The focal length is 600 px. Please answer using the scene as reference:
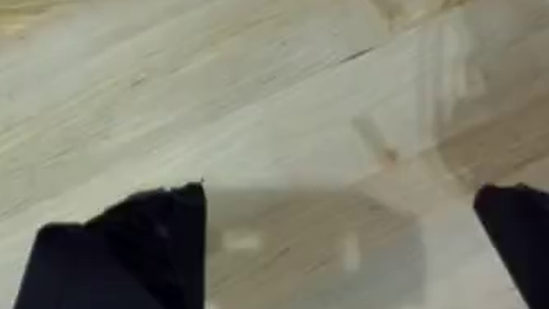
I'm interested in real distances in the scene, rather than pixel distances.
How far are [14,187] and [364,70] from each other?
291 mm

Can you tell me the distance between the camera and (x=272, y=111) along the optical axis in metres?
0.48

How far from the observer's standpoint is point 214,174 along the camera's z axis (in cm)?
46.5

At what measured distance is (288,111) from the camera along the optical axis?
1.572 ft

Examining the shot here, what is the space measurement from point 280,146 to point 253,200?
1.88 inches

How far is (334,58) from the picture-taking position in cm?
49.0

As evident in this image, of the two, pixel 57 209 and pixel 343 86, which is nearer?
pixel 57 209

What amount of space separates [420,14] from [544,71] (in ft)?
0.35

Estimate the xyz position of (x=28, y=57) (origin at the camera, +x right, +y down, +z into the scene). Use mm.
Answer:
(-198, -79, 469)

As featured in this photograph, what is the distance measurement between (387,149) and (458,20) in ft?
0.40

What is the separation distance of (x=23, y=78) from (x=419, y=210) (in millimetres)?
327

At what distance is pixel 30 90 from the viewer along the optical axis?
1.523 ft

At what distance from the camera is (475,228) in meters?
0.48

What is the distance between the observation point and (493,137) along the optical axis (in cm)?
49.0

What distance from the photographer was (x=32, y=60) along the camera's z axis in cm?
46.8

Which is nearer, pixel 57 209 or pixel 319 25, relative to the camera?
pixel 57 209

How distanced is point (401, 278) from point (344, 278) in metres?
0.04

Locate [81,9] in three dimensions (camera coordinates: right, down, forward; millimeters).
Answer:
(-158, -119, 479)

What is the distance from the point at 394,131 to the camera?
484mm

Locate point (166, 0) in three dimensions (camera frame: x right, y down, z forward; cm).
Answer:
(-8.9, -12.6, 48.6)
